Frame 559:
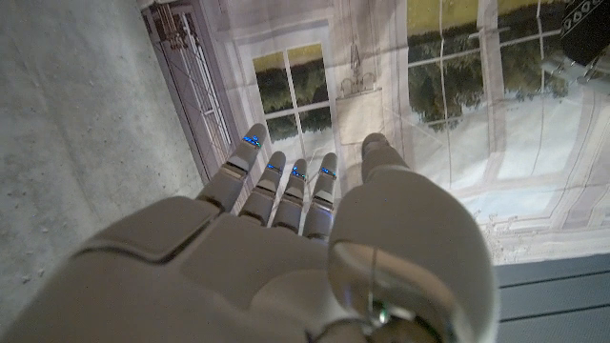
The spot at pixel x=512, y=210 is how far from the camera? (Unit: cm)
57.8cm.
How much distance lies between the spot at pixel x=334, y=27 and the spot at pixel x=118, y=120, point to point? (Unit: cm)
51.1cm.
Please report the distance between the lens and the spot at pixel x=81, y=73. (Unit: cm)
39.5cm.
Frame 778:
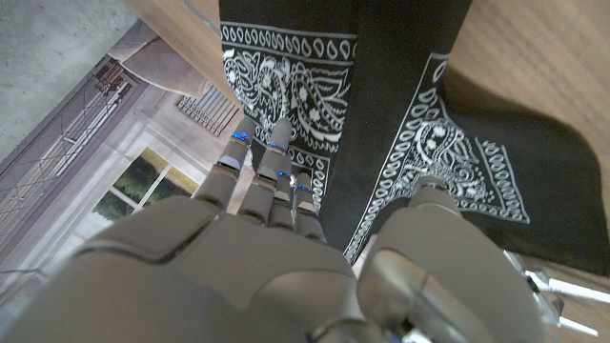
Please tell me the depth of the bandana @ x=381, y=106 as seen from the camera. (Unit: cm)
16.1cm.
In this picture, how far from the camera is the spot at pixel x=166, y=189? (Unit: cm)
55.3cm.
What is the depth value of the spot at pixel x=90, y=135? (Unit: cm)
52.7cm.
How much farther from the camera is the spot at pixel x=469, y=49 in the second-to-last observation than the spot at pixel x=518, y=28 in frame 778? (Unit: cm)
35.9cm.
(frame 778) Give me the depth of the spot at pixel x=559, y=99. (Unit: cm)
12.1cm.
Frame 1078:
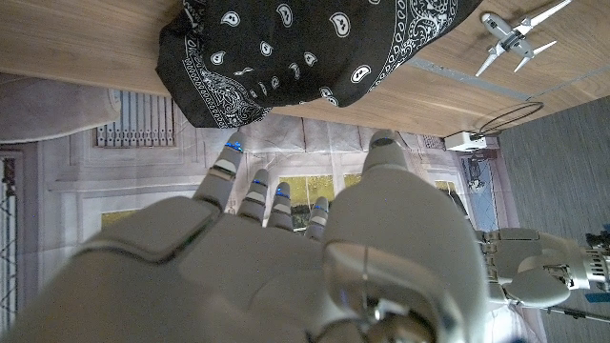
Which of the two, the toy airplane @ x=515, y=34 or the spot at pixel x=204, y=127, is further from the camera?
The spot at pixel x=204, y=127.
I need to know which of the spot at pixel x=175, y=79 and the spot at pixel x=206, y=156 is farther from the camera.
The spot at pixel x=206, y=156.
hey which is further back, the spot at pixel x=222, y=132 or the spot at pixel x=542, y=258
The spot at pixel x=222, y=132.
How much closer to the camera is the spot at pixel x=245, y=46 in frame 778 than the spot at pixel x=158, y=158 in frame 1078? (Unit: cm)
26.2cm.
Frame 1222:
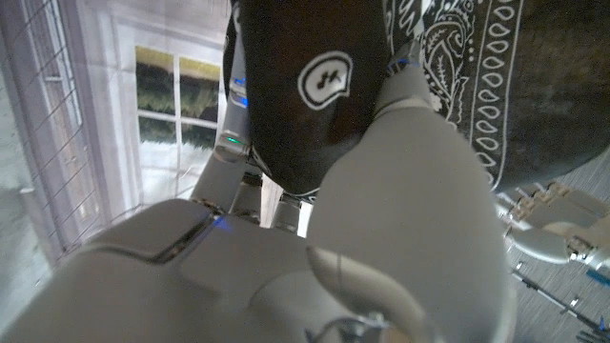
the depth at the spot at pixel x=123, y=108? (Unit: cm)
47.0cm.
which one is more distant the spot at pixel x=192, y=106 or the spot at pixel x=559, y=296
The spot at pixel x=559, y=296.
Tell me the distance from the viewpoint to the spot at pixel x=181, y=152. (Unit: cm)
53.2cm.
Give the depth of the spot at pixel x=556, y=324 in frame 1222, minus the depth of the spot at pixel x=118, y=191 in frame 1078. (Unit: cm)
113.7cm.
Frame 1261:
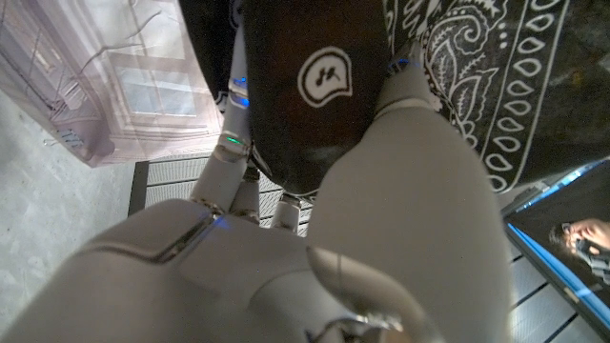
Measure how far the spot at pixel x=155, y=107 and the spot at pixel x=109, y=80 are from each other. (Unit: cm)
11.0cm.
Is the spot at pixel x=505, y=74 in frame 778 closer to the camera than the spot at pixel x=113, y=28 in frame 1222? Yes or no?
Yes.
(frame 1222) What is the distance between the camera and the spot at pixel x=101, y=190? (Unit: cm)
52.4cm.
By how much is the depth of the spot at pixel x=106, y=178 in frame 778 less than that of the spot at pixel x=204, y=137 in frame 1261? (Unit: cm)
14.5cm.
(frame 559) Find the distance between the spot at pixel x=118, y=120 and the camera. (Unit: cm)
46.0cm.
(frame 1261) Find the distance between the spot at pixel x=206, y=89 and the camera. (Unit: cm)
58.3cm.
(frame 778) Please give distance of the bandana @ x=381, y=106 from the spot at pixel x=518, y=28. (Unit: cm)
7.7cm.
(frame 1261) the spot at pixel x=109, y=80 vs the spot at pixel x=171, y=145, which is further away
The spot at pixel x=171, y=145.
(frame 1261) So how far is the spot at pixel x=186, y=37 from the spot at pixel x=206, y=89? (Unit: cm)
11.5cm.
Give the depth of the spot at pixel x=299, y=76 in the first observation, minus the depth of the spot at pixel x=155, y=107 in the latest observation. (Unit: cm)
-8.0cm.
